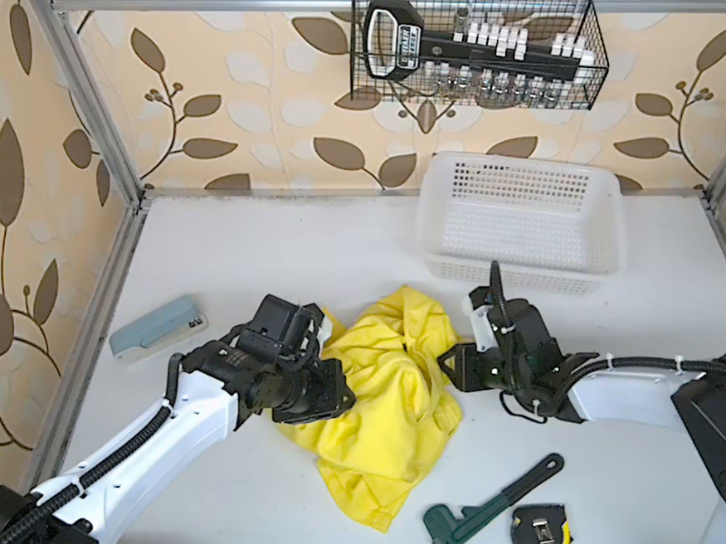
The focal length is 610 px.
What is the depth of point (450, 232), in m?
1.163
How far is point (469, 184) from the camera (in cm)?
118.4
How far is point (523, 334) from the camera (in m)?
0.751
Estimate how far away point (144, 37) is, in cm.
100.8
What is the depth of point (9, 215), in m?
0.887
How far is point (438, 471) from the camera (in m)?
0.884
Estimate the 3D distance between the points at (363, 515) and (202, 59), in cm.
77.0
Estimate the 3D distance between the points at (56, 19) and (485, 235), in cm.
80.5
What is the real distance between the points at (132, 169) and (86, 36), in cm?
28.8
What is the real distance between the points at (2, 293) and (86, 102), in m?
0.381
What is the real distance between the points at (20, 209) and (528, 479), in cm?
83.5
